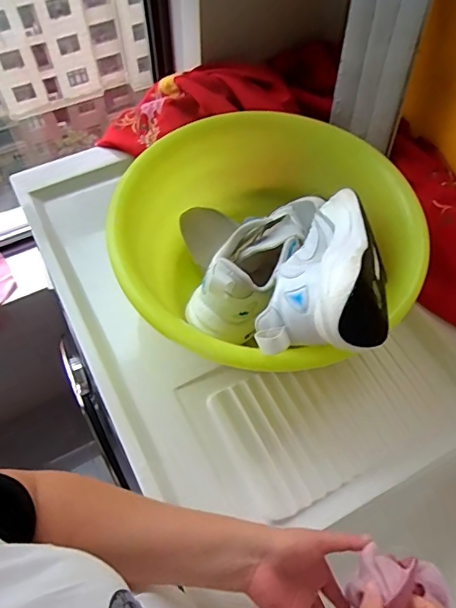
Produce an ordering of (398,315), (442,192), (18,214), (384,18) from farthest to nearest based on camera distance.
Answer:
(18,214)
(442,192)
(384,18)
(398,315)

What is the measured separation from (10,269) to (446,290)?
3.028ft

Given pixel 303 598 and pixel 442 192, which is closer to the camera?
pixel 303 598

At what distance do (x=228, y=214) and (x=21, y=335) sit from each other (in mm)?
650

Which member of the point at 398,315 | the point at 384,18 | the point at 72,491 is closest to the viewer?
the point at 72,491

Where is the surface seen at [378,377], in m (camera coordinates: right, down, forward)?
(0.210, 0.102, 0.651)

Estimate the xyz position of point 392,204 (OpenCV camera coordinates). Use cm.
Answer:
(22.0, -13.3, 62.5)

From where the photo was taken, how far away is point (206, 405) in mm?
628

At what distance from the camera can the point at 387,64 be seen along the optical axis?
686mm

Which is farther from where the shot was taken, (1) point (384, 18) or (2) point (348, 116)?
(2) point (348, 116)

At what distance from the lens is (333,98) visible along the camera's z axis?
76.6 cm

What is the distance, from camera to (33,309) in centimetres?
109.8

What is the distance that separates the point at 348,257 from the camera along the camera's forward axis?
0.47m

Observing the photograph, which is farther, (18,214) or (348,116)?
(18,214)

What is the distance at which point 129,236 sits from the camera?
0.61 metres

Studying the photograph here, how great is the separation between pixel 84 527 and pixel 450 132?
2.457ft

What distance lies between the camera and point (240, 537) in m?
0.44

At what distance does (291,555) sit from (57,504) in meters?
0.22

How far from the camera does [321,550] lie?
448mm

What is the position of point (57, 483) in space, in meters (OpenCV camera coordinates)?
(-0.156, 0.164, 0.424)

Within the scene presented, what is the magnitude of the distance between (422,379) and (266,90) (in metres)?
0.53

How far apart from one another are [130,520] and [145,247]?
35.1 cm

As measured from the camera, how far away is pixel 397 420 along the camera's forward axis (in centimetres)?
63.0
